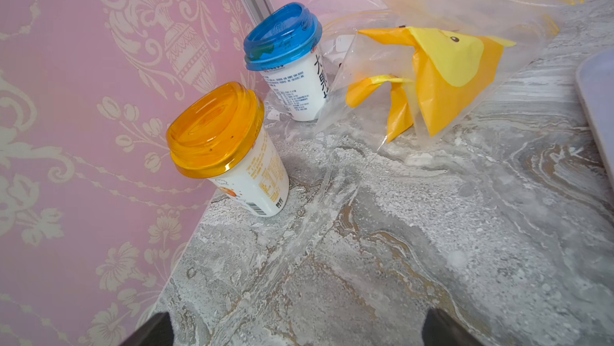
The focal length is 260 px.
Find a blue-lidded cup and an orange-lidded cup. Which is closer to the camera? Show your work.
Blue-lidded cup: at (282, 53), depth ≈ 27.7 cm
Orange-lidded cup: at (222, 148), depth ≈ 20.3 cm
Compare the depths: 20.3 < 27.7
Answer: orange-lidded cup
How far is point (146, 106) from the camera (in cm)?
34.2
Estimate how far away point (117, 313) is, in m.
0.31
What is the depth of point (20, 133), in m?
0.24
